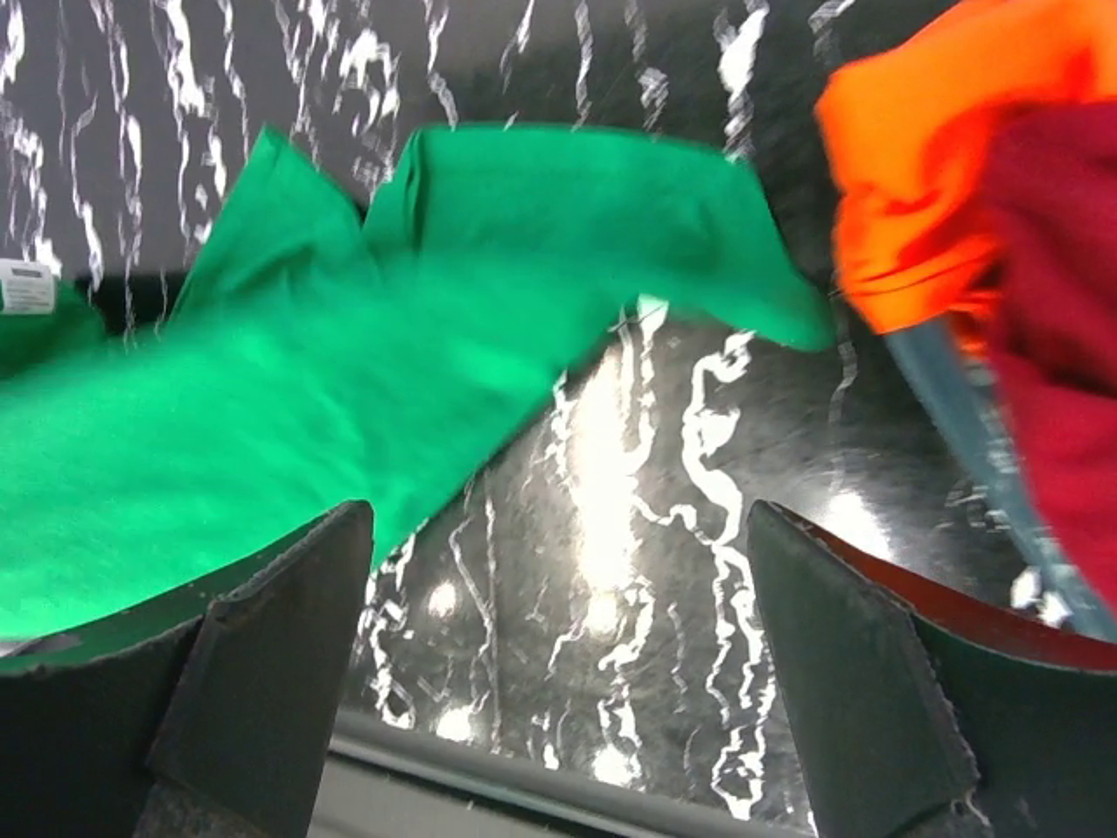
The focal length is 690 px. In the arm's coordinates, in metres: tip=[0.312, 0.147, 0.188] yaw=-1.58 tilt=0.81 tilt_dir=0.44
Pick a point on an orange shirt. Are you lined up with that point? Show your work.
Orange shirt: pixel (910, 114)
Where the gripper would land if it went straight down: (724, 411)
Error right in the image ≈ 0.066 m
Error up in the image ≈ 0.096 m
Image right, in the arm's axes = (cos(yaw), sin(yaw)) = (cos(-1.58), sin(-1.58)) = (-0.009, -1.000)
Image up, in the arm's axes = (-sin(yaw), cos(yaw)) = (1.000, -0.009)
Move = error right × image right + error up × image up = 0.066 × (-0.009, -1.000) + 0.096 × (1.000, -0.009) = (0.095, -0.067) m
Target = tip + move = (0.312, 0.147) + (0.095, -0.067) = (0.407, 0.080) m
Distance to move = √(0.095² + (-0.067)²) = 0.116 m
Lined up (within 0.02 m)? 0.116 ≥ 0.02, so no
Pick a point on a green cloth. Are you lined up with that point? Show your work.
Green cloth: pixel (339, 358)
Where the gripper would land if it went straight down: (724, 411)
Error right in the image ≈ -0.198 m
Error up in the image ≈ 0.022 m
Image right, in the arm's axes = (cos(yaw), sin(yaw)) = (cos(-1.58), sin(-1.58)) = (-0.009, -1.000)
Image up, in the arm's axes = (-sin(yaw), cos(yaw)) = (1.000, -0.009)
Move = error right × image right + error up × image up = -0.198 × (-0.009, -1.000) + 0.022 × (1.000, -0.009) = (0.024, 0.198) m
Target = tip + move = (0.312, 0.147) + (0.024, 0.198) = (0.336, 0.345) m
Distance to move = √(0.024² + 0.198²) = 0.199 m
Lined up (within 0.02 m)? 0.199 ≥ 0.02, so no
